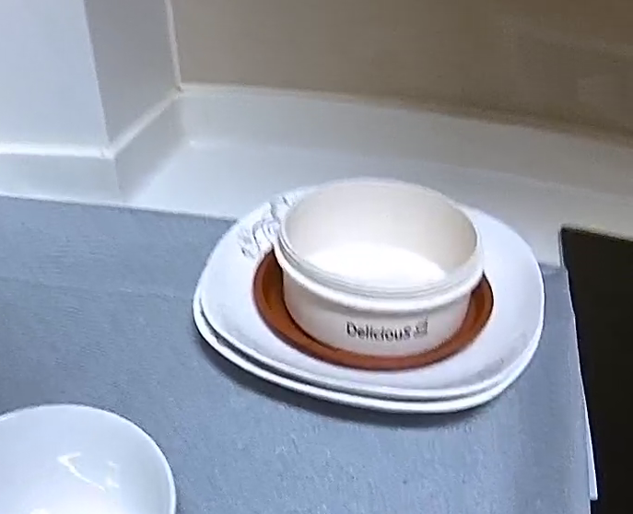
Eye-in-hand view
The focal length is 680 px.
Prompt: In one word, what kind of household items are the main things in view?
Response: Dishes

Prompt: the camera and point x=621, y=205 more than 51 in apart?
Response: No

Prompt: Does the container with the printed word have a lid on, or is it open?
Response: Open, with no lid

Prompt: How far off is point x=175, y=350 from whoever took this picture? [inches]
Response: 16.0 in

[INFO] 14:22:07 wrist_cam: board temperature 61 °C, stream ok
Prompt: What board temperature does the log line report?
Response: 61 °C

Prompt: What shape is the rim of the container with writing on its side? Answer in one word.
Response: Round

